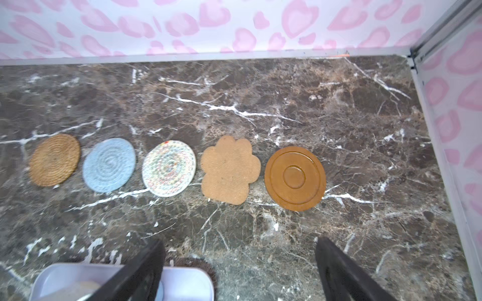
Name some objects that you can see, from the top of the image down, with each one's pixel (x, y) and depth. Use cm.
brown woven coaster: [55, 159]; 35.5 cm
light blue woven coaster: [111, 163]; 34.2 cm
brown flower-shaped coaster: [229, 166]; 32.4 cm
multicolored woven coaster: [169, 168]; 33.1 cm
brown round wooden coaster: [295, 178]; 30.8 cm
white plastic tray: [179, 284]; 27.8 cm

